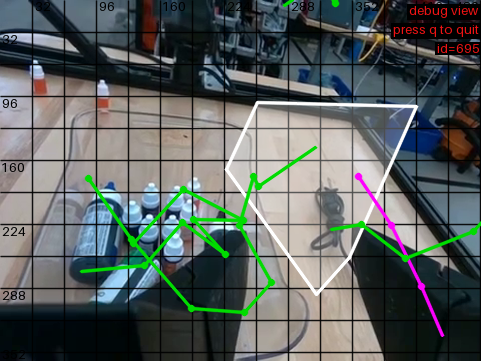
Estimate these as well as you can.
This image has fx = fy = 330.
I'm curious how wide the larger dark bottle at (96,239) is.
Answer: 3.6cm
